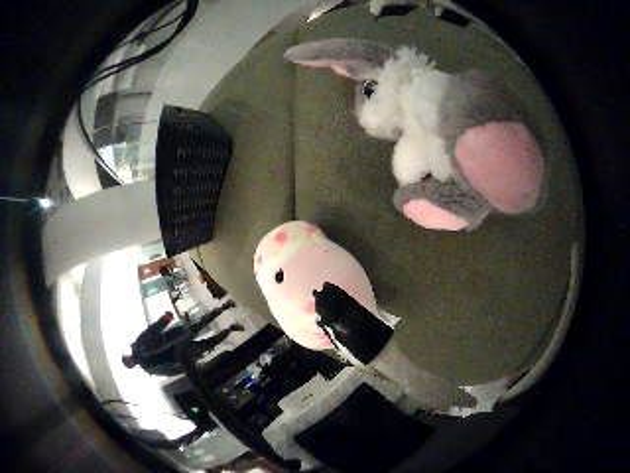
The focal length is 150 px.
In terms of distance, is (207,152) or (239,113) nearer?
(207,152)

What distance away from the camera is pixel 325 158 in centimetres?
16.7

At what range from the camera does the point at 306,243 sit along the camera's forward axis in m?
0.130

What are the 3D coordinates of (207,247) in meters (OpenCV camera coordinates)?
(-0.370, 0.051, 0.459)

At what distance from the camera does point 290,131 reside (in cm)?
18.3

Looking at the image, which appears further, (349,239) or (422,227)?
(349,239)

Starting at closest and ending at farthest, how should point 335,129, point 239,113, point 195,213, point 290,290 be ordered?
point 290,290 < point 335,129 < point 239,113 < point 195,213

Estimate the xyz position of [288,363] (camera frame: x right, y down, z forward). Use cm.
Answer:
(-9.7, 54.0, 48.3)

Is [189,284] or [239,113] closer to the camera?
[239,113]

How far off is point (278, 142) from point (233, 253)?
0.276 meters

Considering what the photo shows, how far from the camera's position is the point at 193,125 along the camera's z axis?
0.578 ft

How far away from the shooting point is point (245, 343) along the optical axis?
334mm

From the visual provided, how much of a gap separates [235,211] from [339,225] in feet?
0.747

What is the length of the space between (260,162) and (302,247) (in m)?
0.178

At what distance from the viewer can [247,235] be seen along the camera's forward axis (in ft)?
0.940

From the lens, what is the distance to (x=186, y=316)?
322.9cm

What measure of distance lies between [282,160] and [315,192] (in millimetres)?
74

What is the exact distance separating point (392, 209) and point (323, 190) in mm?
83

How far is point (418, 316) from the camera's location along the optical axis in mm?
143

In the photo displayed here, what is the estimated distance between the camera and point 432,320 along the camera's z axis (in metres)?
0.133

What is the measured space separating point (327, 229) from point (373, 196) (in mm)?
69

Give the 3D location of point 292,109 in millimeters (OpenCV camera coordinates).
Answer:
(-28, -177, 173)

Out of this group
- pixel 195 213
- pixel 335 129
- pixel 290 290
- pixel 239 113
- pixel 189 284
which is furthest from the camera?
pixel 189 284
